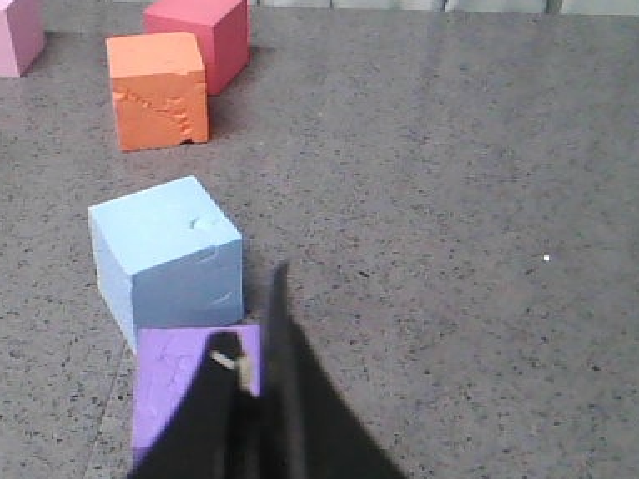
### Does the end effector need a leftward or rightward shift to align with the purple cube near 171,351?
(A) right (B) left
(B) left

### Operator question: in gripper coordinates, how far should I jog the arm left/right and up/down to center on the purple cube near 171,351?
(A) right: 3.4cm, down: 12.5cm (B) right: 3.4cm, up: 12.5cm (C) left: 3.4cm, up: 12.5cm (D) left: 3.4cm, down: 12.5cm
(D) left: 3.4cm, down: 12.5cm

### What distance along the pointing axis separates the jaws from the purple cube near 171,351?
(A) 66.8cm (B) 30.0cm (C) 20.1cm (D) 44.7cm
(C) 20.1cm

